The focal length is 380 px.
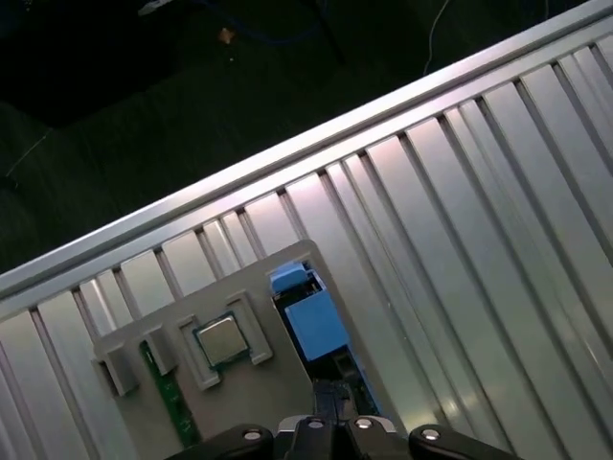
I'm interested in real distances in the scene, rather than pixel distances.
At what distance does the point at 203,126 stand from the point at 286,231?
914 millimetres

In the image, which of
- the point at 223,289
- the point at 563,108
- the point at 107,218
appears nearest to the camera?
the point at 223,289

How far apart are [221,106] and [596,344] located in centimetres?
107.6

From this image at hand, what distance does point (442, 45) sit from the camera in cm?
116.8

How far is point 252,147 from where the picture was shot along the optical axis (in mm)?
1124

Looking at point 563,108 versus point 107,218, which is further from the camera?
point 107,218

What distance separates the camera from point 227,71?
1.155m

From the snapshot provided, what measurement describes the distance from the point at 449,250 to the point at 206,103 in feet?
3.307

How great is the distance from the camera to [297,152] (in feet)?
1.103

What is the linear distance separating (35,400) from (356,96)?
1065mm

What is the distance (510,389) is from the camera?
1.051 feet

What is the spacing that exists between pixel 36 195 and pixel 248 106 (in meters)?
0.683

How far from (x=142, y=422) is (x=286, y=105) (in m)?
0.993

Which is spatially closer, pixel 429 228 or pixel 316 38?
pixel 429 228

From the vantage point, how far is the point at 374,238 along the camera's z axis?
1.087 ft

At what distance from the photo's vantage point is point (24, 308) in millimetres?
322

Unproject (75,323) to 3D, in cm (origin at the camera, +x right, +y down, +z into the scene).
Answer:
(-19.8, 7.6, 32.1)

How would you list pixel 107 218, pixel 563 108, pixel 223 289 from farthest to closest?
pixel 107 218, pixel 563 108, pixel 223 289

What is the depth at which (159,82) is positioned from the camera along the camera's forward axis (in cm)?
114.9

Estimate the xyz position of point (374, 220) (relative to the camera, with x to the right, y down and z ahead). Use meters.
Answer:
(0.059, -0.012, 0.333)

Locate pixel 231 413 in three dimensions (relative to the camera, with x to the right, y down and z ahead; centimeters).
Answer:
(-6.2, 14.8, 31.0)

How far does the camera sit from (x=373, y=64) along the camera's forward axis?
1156 mm

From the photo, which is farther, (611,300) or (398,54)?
(398,54)
